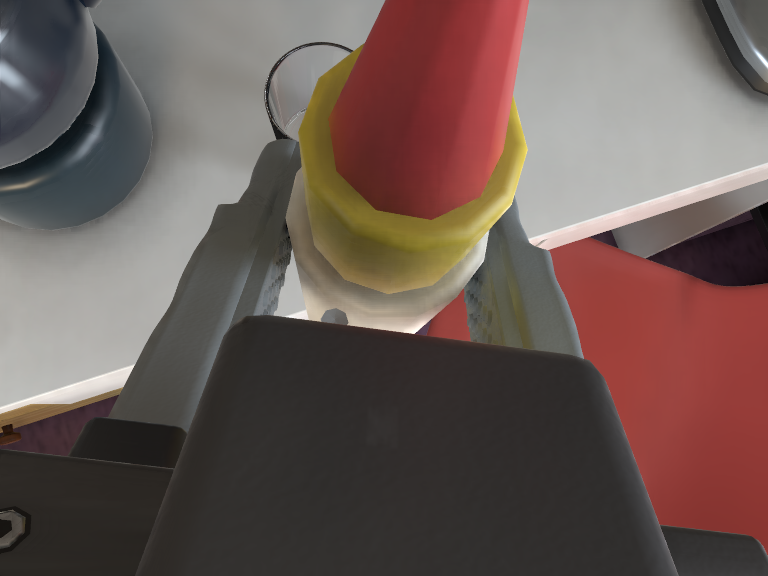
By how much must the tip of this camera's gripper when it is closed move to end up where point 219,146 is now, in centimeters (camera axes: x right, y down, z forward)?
(-13.4, -8.8, 35.0)

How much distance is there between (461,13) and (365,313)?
72mm

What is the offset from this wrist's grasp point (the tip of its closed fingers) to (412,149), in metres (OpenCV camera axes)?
(0.003, 0.012, -0.097)

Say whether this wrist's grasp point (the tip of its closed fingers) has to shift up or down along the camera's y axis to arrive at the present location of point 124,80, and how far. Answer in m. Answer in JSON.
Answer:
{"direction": "up", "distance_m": 0.117}

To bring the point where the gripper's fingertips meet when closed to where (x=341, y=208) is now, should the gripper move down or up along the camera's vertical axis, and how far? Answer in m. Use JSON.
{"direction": "down", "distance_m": 0.017}

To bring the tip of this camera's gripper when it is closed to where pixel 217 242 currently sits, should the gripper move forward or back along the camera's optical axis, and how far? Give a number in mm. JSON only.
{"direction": "back", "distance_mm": 50}

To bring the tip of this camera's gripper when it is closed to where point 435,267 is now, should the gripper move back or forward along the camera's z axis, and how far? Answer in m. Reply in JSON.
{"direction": "back", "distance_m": 0.068}

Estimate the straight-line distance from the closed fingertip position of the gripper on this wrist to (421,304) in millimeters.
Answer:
58

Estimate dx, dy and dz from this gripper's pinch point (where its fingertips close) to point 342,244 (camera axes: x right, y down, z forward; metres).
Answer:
(-0.006, 0.021, -0.073)

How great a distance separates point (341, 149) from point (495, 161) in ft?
0.067

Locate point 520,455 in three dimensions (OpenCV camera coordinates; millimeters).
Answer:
(9, 11, 42)

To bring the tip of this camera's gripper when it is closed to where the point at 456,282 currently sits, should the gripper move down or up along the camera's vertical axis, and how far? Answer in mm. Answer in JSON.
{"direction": "down", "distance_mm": 26}

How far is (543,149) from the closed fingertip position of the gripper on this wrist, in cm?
40.7

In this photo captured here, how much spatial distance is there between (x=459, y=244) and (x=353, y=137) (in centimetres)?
2.1

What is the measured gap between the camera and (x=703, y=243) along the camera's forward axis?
4.538 feet

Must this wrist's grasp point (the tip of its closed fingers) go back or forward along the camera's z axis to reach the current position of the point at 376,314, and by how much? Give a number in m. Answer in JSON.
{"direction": "back", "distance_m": 0.049}

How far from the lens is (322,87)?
8.6 centimetres

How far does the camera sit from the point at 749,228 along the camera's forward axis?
1399 millimetres

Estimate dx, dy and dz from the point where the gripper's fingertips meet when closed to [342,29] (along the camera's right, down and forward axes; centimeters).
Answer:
(-3.6, -19.4, 37.8)

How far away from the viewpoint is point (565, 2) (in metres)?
0.567
